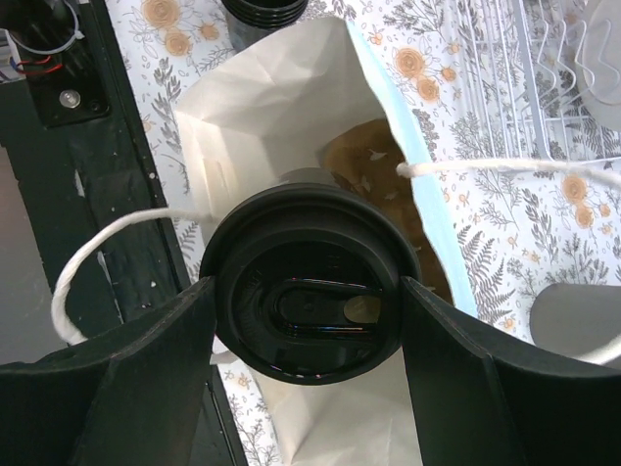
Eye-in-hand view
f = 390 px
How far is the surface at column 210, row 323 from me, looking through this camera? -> roughly 13.5 cm
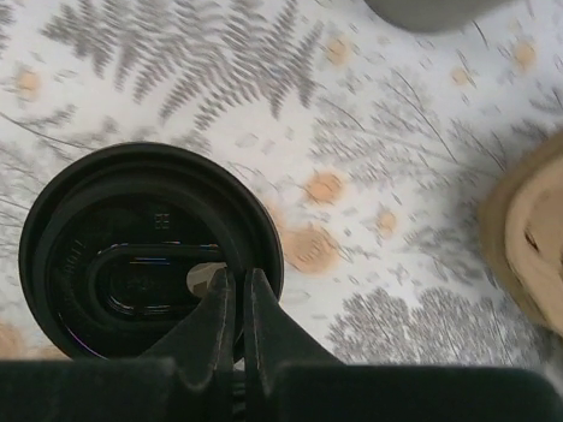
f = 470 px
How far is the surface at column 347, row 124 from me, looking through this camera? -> roughly 28.9 cm
